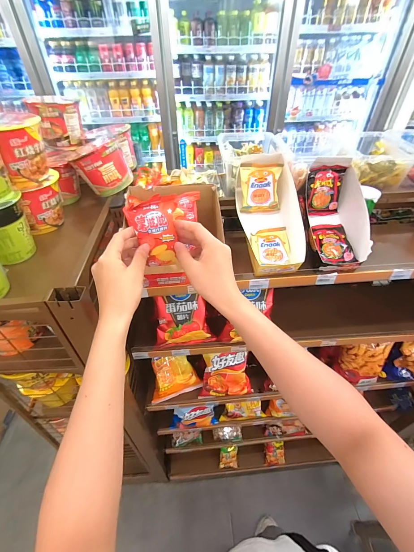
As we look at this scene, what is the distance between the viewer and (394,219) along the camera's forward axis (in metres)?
0.847

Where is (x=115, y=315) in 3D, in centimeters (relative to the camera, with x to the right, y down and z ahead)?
(-12.1, 5.2, 33.5)

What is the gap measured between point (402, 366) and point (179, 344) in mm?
694

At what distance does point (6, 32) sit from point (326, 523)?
3.165m

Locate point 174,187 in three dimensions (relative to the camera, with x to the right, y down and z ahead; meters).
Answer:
(-0.072, -0.198, 0.573)

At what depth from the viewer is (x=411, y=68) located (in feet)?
5.390

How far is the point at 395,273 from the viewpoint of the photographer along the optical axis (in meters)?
0.530

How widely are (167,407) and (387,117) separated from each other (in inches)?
91.68

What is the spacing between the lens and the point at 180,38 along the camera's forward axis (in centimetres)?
160.0

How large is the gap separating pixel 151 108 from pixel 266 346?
1948 millimetres

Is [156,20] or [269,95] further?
[269,95]

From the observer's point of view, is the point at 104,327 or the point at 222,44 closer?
the point at 104,327

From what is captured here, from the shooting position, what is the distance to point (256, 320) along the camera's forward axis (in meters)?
0.340

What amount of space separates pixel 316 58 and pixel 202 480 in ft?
8.714

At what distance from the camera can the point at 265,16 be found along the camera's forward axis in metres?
1.538

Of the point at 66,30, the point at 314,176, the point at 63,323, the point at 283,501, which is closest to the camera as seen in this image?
the point at 63,323

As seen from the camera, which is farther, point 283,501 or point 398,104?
point 398,104

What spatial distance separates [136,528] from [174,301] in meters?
1.302

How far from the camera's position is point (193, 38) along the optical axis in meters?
1.580

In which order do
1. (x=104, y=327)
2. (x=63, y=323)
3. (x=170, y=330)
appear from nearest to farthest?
(x=104, y=327) < (x=63, y=323) < (x=170, y=330)

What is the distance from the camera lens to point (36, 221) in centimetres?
56.1

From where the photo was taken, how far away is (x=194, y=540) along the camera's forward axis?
1.208 metres

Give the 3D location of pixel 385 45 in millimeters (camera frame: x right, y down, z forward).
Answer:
(1177, -1513, 1674)
